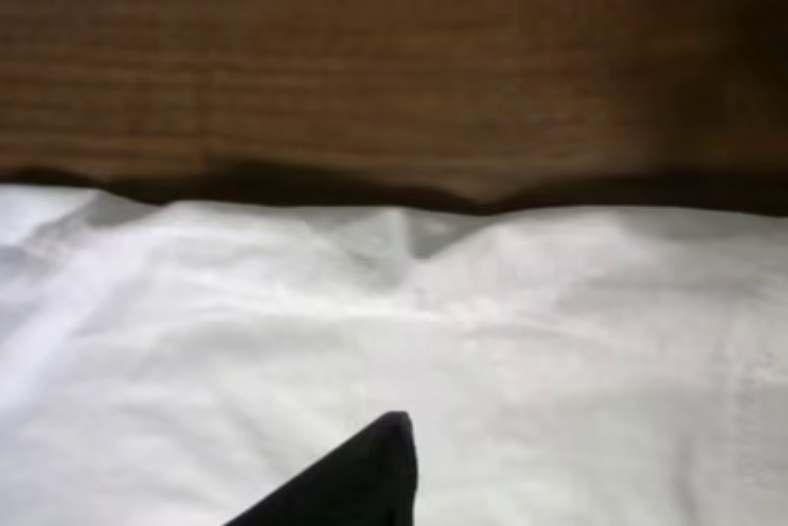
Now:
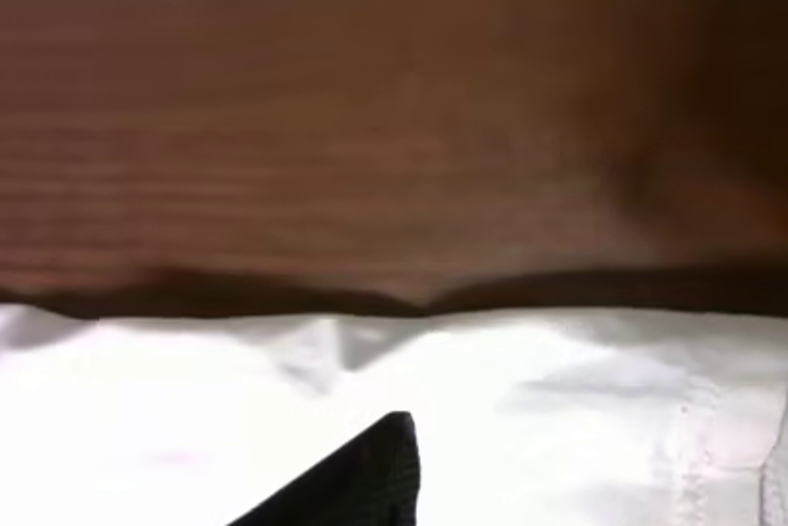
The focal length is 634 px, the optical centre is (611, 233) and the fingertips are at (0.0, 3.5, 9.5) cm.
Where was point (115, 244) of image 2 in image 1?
[189, 133]
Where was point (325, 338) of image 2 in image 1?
[395, 229]
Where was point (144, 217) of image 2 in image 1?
[218, 106]
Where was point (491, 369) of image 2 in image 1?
[557, 264]
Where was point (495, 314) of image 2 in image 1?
[564, 210]
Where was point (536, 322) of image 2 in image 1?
[605, 220]
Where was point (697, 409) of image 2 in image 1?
[764, 308]
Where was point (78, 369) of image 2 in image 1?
[151, 250]
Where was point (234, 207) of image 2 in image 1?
[307, 99]
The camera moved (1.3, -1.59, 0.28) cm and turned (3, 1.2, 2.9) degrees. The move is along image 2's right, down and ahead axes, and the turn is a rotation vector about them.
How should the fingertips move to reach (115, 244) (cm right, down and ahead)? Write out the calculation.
Match in image 1: (189, 133)
Lens distortion: small
Corrected for the turn = (189, 133) rotated by (-3, -1.2, -2.9) degrees = (168, 187)
Disparity in y = 187 − 244 = -57 px
Pixels from centre = 187 − 233 = -46 px
Depth = (focal length × move down − pixels from centre × move ahead) ÷ disparity = (634 × (-1.59) − (-46) × 0.28) ÷ (-57) = (-1008.06 − (-12.88)) ÷ (-57) = -995.18 ÷ (-57) = 17.5 cm
Right of the camera ≈ -13.9 cm
Down from the camera ≈ 0.3 cm
Offset = (right, down, depth) − fingertips = (-13.9, 0.3, 17.5) − (0.0, 3.5, 9.5) = (-13.9, -3.2, 8.0) cm
If I closed now, would that point be between the fingertips? no
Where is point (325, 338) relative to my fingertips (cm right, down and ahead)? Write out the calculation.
Match in image 1: (395, 229)
Lens distortion: small
Corrected for the turn = (395, 229) rotated by (-3, -1.2, -2.9) degrees = (381, 274)
Disparity in y = 274 − 338 = -64 px
Pixels from centre = 274 − 233 = 41 px
Depth = (focal length × move down − pixels from centre × move ahead) ÷ disparity = (634 × (-1.59) − 41 × 0.28) ÷ (-64) = (-1008.06 − 11.48) ÷ (-64) = -1019.54 ÷ (-64) = 15.9 cm
Right of the camera = (x − centre x) × depth ÷ focal length = (325 − 611) × 15.9 ÷ 634 = -7.2 cm
Down from the camera = (y − centre y) × depth ÷ focal length = (338 − 233) × 15.9 ÷ 634 = 2.6 cm
Offset = (right, down, depth) − fingertips = (-7.2, 2.6, 15.9) − (0.0, 3.5, 9.5) = (-7.2, -0.9, 6.4) cm
If I closed now, would that point be between the fingertips? no
